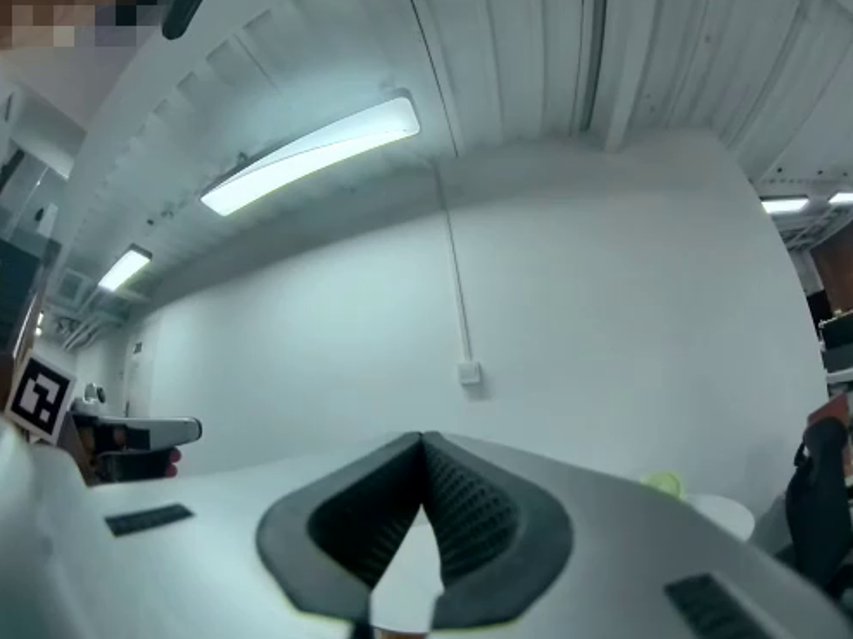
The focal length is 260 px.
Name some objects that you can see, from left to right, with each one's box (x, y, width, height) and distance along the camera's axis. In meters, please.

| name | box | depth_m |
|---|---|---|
| fluorescent ceiling light | [202, 97, 218, 119] | 0.909 |
| white wall socket | [458, 361, 24, 26] | 1.052 |

